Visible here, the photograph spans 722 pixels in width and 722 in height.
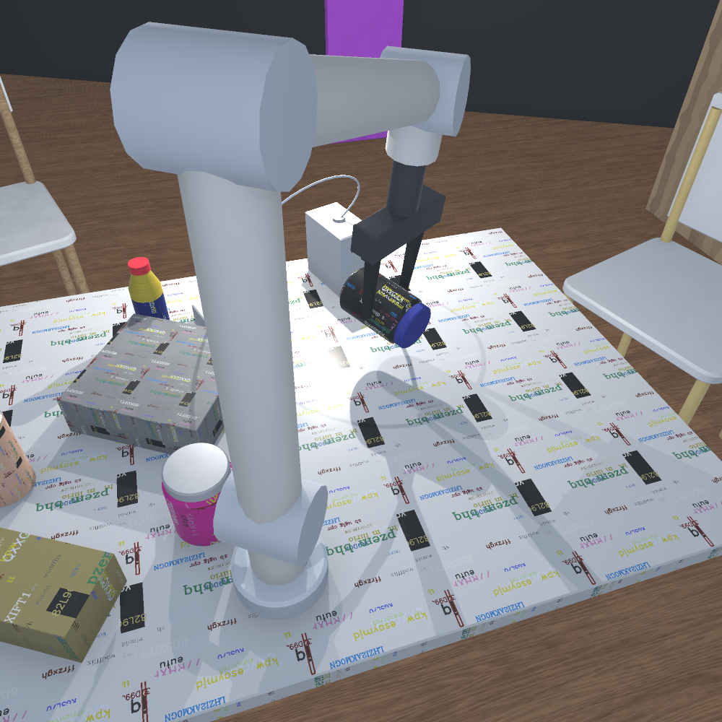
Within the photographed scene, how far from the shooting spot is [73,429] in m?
0.83

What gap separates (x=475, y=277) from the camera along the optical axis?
1.13 metres

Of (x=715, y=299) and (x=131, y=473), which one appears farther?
(x=715, y=299)

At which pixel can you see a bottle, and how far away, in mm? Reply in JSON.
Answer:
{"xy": [146, 290], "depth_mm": 913}

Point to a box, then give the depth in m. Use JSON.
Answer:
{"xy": [148, 388], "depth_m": 0.815}

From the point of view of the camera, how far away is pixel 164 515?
743mm

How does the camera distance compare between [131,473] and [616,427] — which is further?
[616,427]

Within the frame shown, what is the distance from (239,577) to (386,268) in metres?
0.67

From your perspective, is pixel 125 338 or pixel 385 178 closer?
pixel 125 338

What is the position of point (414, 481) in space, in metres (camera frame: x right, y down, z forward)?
(0.069, 0.155, 0.785)

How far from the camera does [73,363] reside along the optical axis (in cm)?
94.2

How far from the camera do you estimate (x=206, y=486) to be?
0.65 m

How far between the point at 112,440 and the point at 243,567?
0.29 m

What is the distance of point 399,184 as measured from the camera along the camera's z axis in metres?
0.72

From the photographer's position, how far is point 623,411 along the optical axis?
88.3 cm

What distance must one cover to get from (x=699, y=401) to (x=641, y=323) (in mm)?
214

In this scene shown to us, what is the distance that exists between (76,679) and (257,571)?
200 mm

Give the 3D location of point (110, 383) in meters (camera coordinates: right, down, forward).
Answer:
(-0.336, 0.030, 0.821)

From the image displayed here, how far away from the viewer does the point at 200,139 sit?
320 millimetres
